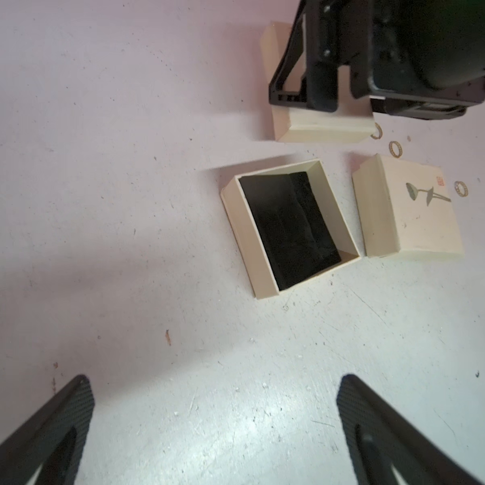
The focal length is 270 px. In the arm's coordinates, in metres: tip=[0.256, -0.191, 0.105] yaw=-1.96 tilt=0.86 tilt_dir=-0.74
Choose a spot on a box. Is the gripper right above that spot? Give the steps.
Box: pixel (289, 228)
Where the gripper would land: (162, 367)
Error right in the image ≈ 0.092 m
Error up in the image ≈ 0.093 m
Image right, in the arm's axes = (cos(yaw), sin(yaw)) = (cos(-1.96), sin(-1.96)) = (-0.379, -0.925)
Image up, in the arm's axes = (-sin(yaw), cos(yaw)) = (0.925, -0.379)
Move = error right · image right + error up · image up = 0.092 · (-0.379, -0.925) + 0.093 · (0.925, -0.379) = (0.051, -0.120) m
Target = tip + move = (0.256, -0.191) + (0.051, -0.120) = (0.307, -0.311) m
Distance to move = √(0.051² + (-0.120)²) = 0.130 m
Lined up (within 0.02 m)? 0.130 ≥ 0.02, so no
